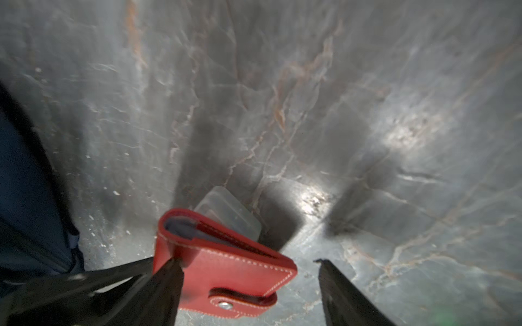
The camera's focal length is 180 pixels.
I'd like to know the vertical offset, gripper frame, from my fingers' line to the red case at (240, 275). Target offset 0.002 m down.
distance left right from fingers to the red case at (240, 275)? Just about 0.007 m to the left.
